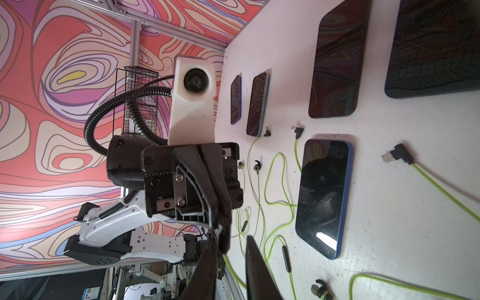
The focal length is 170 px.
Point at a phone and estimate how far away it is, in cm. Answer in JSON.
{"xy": [327, 155], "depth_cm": 24.3}
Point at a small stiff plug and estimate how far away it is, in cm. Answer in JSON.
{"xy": [399, 153], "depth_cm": 17.1}
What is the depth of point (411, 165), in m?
0.164
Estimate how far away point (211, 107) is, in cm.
16.9
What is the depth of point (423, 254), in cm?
15.2
